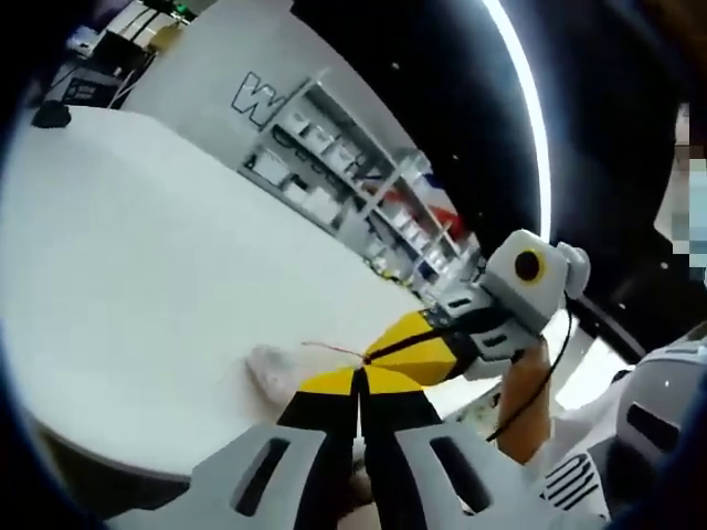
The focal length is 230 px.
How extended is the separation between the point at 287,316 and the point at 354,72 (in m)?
3.286

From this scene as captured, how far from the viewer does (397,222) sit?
10.485ft

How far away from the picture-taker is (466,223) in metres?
4.793

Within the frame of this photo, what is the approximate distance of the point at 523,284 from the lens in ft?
0.485

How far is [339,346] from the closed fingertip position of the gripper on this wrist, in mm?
178

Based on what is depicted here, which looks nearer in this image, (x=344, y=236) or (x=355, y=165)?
(x=344, y=236)

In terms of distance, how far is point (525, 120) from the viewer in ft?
5.799

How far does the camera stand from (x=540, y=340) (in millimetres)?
147

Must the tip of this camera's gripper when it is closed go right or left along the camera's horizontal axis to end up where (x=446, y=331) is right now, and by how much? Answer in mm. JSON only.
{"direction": "right", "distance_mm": 62}

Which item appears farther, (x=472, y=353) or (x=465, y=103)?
(x=465, y=103)

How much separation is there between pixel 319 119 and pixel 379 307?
270.2 cm

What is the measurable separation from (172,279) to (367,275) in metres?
0.851

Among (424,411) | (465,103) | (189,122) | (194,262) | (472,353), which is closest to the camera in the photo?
(424,411)

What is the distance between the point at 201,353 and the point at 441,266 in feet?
14.700

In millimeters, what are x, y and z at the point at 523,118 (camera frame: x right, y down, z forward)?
(1848, -1631, 1763)

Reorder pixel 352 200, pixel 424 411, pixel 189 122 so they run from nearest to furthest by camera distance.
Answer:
pixel 424 411 → pixel 189 122 → pixel 352 200

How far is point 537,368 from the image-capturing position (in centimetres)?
14.6

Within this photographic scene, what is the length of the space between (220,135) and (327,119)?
4.315 feet

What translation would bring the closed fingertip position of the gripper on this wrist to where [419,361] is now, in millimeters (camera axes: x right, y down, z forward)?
(35, 2, -8)

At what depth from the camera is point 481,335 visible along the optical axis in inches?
5.53

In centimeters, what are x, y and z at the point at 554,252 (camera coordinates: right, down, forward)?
(14.4, -0.9, 12.8)

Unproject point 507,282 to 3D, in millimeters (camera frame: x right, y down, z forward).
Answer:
(119, 14, 160)

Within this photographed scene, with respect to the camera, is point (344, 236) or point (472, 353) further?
point (344, 236)

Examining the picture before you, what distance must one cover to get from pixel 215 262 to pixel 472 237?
536.0 centimetres

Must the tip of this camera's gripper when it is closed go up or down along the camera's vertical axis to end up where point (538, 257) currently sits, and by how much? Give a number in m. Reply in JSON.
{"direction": "up", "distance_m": 0.055}

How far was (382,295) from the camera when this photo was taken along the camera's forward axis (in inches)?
32.38

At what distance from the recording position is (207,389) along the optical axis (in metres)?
0.109
